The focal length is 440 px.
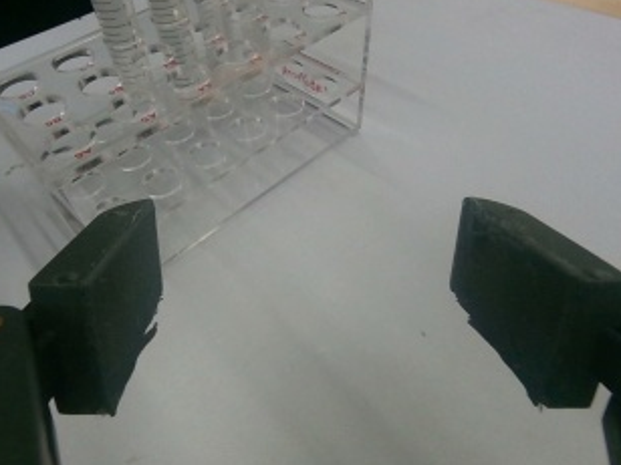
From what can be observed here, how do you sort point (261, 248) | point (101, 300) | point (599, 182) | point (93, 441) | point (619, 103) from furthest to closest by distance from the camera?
point (619, 103)
point (599, 182)
point (261, 248)
point (93, 441)
point (101, 300)

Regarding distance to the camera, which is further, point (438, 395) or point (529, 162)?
point (529, 162)

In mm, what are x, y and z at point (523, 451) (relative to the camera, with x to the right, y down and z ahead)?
(67, 70, 145)

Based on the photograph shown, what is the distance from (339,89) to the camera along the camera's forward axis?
22.0 cm

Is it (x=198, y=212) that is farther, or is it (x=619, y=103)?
(x=619, y=103)

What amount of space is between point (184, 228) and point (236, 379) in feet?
0.252

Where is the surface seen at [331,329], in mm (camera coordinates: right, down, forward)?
(8, 38, 172)

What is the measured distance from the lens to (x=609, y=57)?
0.937ft

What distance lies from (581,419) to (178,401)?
0.136 metres

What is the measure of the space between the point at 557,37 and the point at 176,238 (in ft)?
0.925

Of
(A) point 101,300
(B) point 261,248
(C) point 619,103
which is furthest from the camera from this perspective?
(C) point 619,103

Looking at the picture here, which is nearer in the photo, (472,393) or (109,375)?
(109,375)

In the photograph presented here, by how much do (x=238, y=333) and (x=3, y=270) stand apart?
0.116 meters

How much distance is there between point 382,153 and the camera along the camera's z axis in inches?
9.24

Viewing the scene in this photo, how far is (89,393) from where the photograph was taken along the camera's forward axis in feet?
0.231

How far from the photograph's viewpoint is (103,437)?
146 mm

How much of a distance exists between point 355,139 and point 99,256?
0.188 meters

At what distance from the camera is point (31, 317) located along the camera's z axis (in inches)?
2.63

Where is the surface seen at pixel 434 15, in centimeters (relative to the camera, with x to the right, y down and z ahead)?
(9.0, -16.0, 32.8)

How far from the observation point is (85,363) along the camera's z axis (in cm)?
6.9

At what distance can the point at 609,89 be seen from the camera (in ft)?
0.869

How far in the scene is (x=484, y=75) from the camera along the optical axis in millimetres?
278
